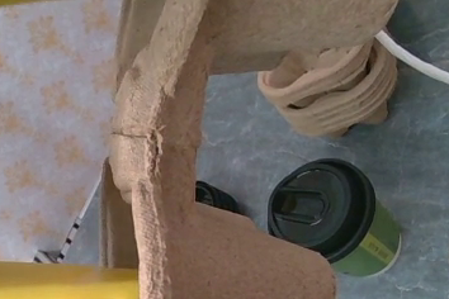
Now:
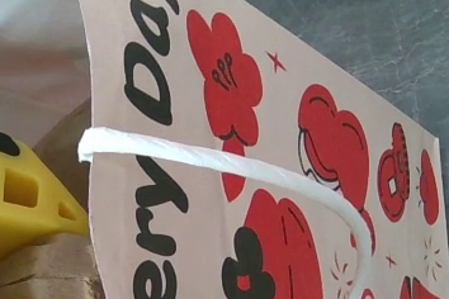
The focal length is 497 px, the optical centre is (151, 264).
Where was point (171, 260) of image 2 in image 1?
out of view
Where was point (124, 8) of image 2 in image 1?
out of view
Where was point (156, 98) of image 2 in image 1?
out of view
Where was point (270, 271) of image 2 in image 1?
out of view
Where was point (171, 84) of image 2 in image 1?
out of view
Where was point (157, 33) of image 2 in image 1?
out of view
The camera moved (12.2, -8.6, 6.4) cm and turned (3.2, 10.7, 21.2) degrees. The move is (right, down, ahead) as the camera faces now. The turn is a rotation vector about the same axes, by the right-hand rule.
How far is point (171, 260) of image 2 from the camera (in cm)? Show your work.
In image 1: out of view, so can't triangulate
Estimated depth ≈ 10.9 cm
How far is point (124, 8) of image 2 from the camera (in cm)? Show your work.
In image 1: out of view, so can't triangulate
Estimated depth ≈ 10.8 cm
